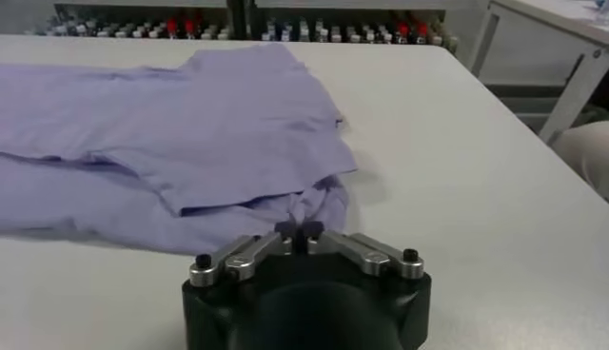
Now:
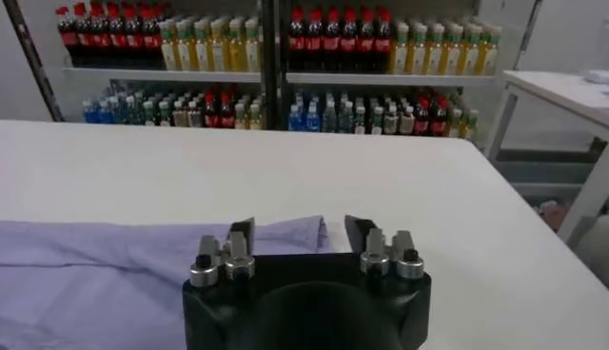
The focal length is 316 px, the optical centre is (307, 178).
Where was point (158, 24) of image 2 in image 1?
out of view
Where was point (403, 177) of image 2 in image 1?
[372, 78]
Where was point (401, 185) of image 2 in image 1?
[369, 85]
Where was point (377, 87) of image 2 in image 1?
[354, 13]
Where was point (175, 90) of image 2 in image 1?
[133, 20]
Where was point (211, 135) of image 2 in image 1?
[164, 44]
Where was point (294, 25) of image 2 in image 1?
out of view
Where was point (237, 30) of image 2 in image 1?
out of view
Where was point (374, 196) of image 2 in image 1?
[339, 94]
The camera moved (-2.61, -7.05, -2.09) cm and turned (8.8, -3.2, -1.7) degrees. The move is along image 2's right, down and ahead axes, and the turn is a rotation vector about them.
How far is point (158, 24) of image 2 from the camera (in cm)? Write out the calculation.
In image 1: out of view, so can't triangulate
Estimated depth ≈ 129.7 cm
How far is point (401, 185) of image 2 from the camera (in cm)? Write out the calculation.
In image 1: (369, 85)
Lens distortion: small
Without the rotation = (369, 85) rotated by (-8.8, 3.2, 1.7) degrees = (387, 137)
Shift in y = 137 - 185 = -48 px
Pixels from centre = 137 - 178 = -41 px
Depth = (focal length · move down - pixels from centre · move ahead) / shift = (316 · (-7.05) - (-41) · (-2.09)) / (-48) = (-2227.8 - 85.69) / (-48) = -2313.49 / (-48) = 48.2 cm
